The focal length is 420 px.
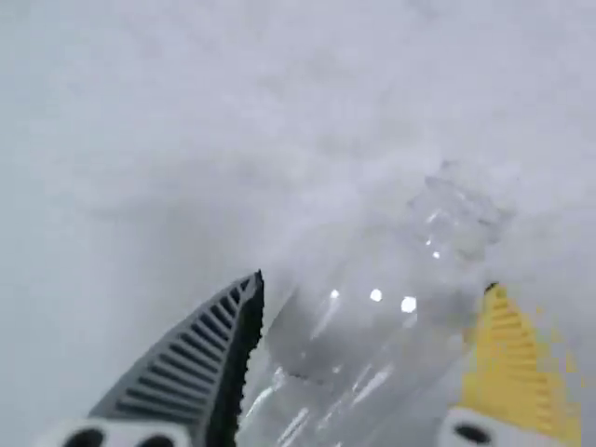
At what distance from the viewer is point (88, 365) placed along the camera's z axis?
0.169m

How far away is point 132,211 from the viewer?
0.432ft

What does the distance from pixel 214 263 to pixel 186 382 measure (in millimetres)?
54

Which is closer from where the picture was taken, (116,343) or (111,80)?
(111,80)

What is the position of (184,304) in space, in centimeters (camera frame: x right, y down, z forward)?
(-4.0, 2.7, 14.6)

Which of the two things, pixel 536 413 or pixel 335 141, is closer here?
pixel 536 413

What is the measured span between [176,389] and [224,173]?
0.195 ft

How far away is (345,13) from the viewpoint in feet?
0.315

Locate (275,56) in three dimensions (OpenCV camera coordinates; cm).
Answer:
(-0.6, -4.1, 10.3)

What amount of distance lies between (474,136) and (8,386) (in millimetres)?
212

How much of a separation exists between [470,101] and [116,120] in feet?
0.307

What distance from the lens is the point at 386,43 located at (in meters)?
0.097

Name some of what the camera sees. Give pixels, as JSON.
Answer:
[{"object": "clear bottle", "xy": [391, 316]}]

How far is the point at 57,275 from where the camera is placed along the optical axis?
0.149m

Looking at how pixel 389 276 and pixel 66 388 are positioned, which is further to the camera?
pixel 66 388

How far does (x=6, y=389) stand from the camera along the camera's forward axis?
186 millimetres

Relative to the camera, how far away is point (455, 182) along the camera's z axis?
0.110 m

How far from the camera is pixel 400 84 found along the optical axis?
101mm
